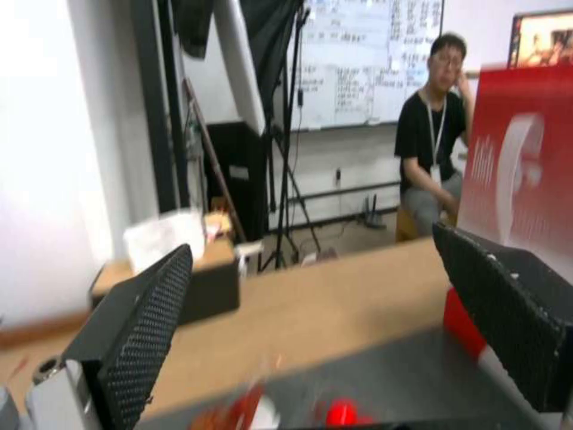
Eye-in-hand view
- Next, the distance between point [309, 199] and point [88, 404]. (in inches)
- The distance is about 110.7 in.
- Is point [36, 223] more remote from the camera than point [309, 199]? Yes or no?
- No
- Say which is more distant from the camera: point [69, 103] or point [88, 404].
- That's point [69, 103].
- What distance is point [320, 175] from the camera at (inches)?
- Roughly 111.6 in from the viewpoint.
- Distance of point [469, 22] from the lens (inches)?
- Approximately 106.2 in.
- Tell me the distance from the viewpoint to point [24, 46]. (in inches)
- The camera is 17.0 in from point [24, 46].
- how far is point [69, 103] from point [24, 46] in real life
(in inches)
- Around 3.0 in, point to point.
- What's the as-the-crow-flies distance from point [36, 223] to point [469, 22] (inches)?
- Around 132.1 in, point to point.
